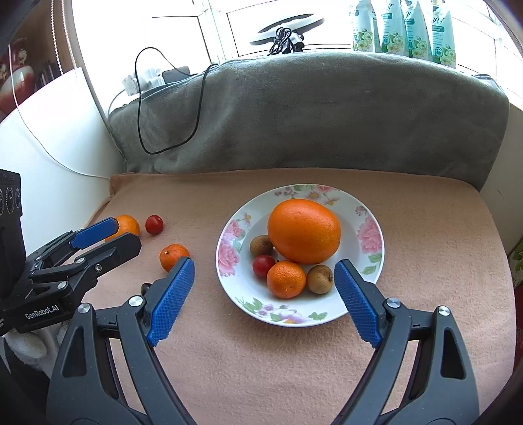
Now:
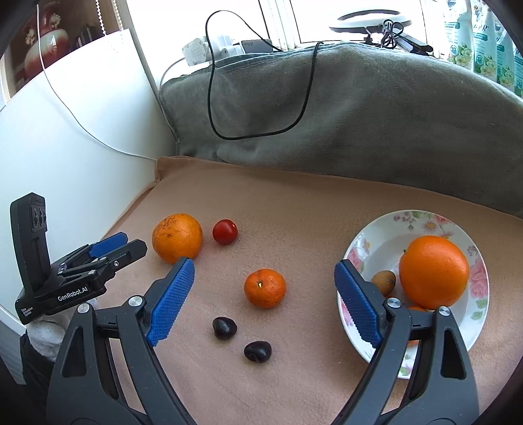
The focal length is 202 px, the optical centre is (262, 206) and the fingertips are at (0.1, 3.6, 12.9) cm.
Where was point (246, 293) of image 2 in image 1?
[161, 262]
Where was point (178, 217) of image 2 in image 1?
[120, 216]
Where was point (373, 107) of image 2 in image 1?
[245, 109]
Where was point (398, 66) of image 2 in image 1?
[262, 70]
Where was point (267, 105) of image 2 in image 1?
[178, 123]
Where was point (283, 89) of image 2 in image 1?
[186, 109]
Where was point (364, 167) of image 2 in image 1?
[254, 158]
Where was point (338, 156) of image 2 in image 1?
[232, 153]
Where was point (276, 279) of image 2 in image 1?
[178, 249]
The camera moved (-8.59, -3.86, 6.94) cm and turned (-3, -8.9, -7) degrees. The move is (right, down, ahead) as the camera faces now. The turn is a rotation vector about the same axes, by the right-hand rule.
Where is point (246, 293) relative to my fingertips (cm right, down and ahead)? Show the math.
In image 1: (161, 262)
Lens distortion: large, but it has little effect on this depth
With the camera's turn undone = (161, 262) rotated by (3, 8.9, 7) degrees = (194, 238)
Disparity in y = 238 - 293 = -55 px
Pixels from centre = 238 - 206 = 32 px
Depth = (focal length * move down - pixels from centre * move ahead) / disparity = (202 * (-3.86) - 32 * 6.94) / (-55) = (-779.72 - 222.08) / (-55) = -1001.8 / (-55) = 18.2 cm
Right of the camera ≈ -1.6 cm
Down from the camera ≈ 8.4 cm
Offset = (right, down, depth) - fingertips = (-1.6, 8.4, 18.2) - (0.1, 3.6, 12.9) = (-1.7, 4.8, 5.3) cm
Would the fingertips close on that exact spot? no
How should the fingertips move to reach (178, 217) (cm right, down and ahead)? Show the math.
In image 1: (120, 216)
Lens distortion: too large to triangulate
Depth ≈ 24.5 cm
Right of the camera ≈ -10.9 cm
Down from the camera ≈ 1.4 cm
Offset = (right, down, depth) - fingertips = (-10.9, 1.4, 24.5) - (0.1, 3.6, 12.9) = (-11.0, -2.2, 11.6) cm
Would the fingertips close on that exact spot? no
